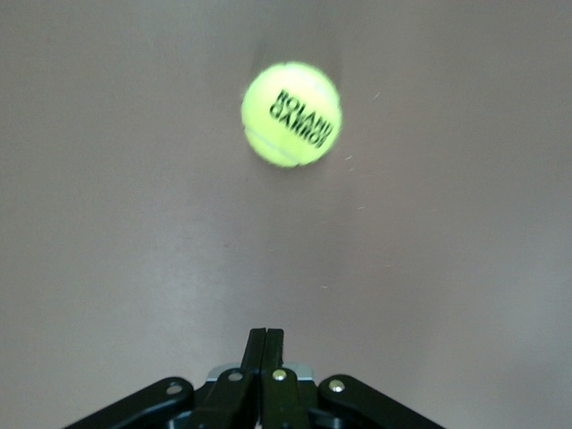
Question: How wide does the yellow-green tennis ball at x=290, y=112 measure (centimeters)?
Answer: 6.3 cm.

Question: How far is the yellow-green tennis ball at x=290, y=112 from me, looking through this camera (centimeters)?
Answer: 21.2 cm.

